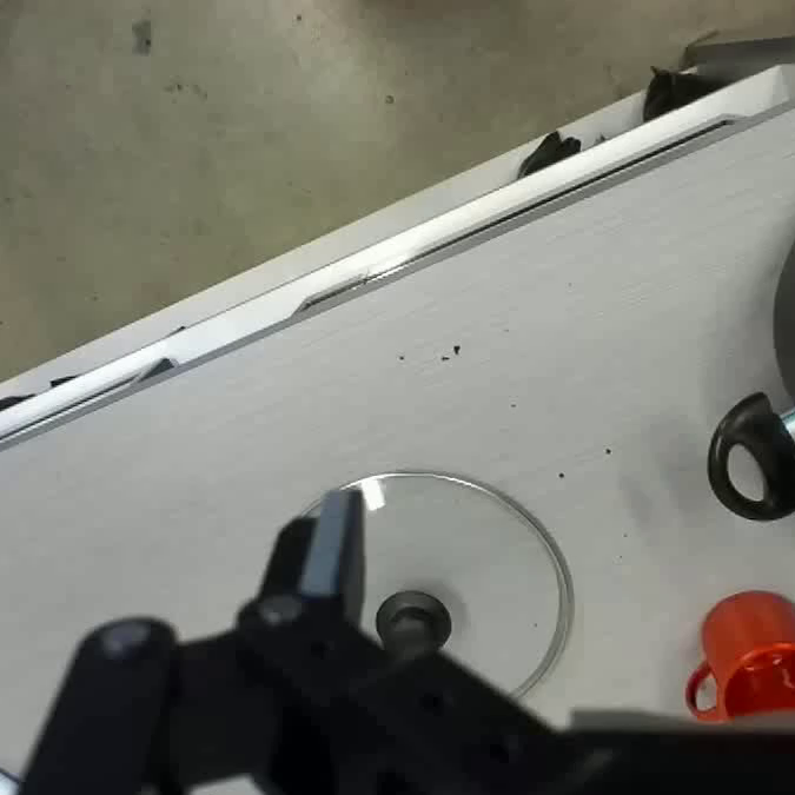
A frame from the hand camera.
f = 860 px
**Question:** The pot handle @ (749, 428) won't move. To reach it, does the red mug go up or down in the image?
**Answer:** Up

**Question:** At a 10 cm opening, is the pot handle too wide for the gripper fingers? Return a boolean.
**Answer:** False

